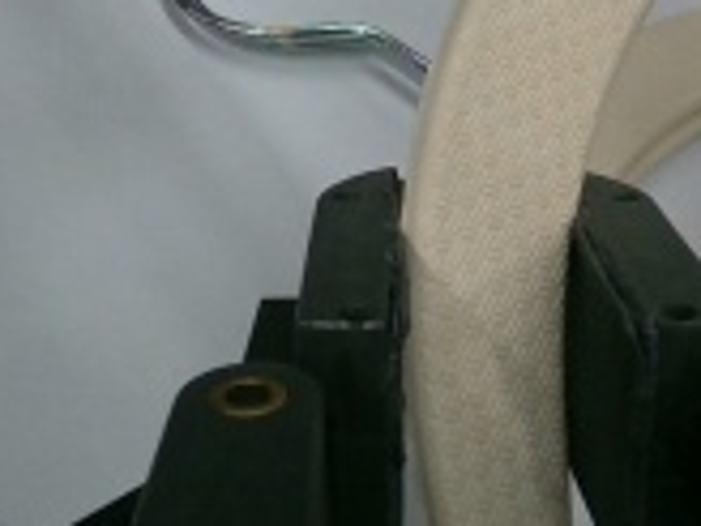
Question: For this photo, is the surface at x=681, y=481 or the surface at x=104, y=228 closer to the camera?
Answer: surface at x=681, y=481

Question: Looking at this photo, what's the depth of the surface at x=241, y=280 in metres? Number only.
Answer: 0.148

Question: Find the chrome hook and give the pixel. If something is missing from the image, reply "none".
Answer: x=271, y=36

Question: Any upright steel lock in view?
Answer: nope

